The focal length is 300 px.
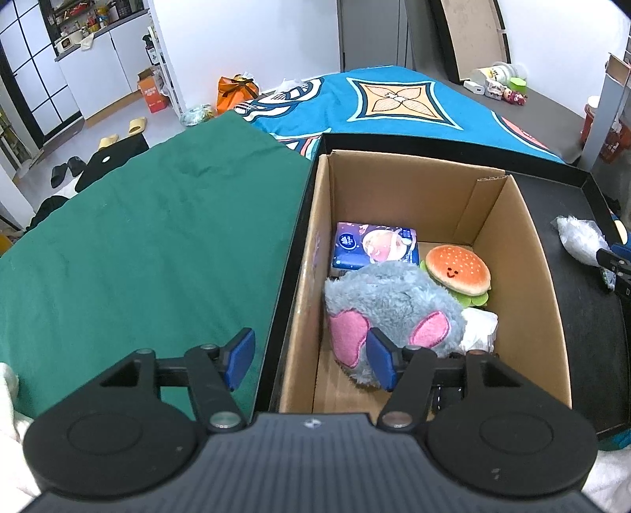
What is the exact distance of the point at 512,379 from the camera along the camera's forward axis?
68mm

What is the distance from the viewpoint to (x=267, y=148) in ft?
1.328

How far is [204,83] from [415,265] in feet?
4.680

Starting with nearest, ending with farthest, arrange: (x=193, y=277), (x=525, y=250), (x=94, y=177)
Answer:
(x=525, y=250) → (x=193, y=277) → (x=94, y=177)

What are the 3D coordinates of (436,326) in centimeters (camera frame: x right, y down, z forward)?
(7.0, 3.5, 15.2)

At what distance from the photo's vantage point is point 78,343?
0.253 m

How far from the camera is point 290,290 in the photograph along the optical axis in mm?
248

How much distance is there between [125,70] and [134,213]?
2297mm

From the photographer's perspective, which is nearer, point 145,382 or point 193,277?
point 145,382

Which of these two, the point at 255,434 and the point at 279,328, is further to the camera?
the point at 279,328

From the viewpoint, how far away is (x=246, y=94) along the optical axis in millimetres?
1132

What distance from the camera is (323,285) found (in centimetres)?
20.6

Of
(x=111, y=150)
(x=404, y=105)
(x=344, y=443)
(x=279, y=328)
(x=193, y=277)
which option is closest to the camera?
(x=344, y=443)

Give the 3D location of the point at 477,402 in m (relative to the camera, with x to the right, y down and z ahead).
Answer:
(0.042, 0.035, 0.060)

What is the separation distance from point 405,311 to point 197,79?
4.783ft

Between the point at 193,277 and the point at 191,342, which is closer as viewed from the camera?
the point at 191,342

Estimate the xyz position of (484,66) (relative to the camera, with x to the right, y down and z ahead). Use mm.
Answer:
(505, -573, 598)

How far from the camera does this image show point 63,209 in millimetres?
399

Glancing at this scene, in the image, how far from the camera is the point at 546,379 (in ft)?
0.399

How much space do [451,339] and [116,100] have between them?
2.745 m

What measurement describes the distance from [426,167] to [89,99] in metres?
2.712

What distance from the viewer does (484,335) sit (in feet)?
0.580

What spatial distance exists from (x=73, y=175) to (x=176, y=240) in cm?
172.7
